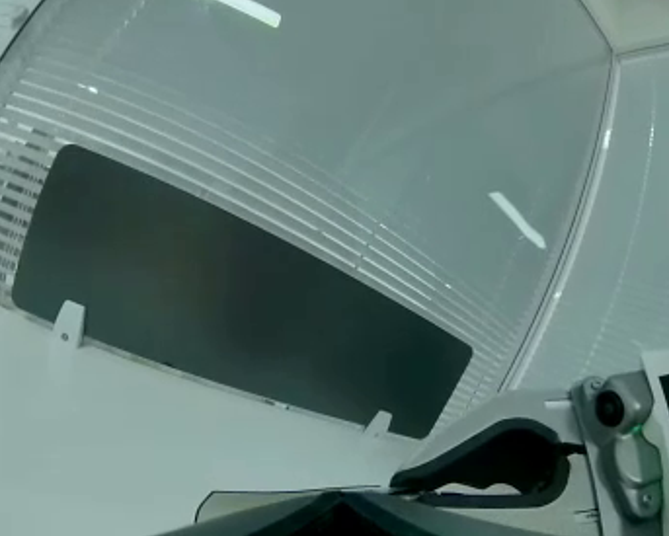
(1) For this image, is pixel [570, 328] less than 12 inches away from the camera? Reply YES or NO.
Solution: NO
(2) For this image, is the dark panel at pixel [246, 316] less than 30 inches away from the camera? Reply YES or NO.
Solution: YES
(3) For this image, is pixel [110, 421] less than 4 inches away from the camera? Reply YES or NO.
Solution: NO
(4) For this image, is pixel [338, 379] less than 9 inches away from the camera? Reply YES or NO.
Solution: NO
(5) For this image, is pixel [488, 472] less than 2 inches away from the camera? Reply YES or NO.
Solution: NO
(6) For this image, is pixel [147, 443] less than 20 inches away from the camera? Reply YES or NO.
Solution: YES
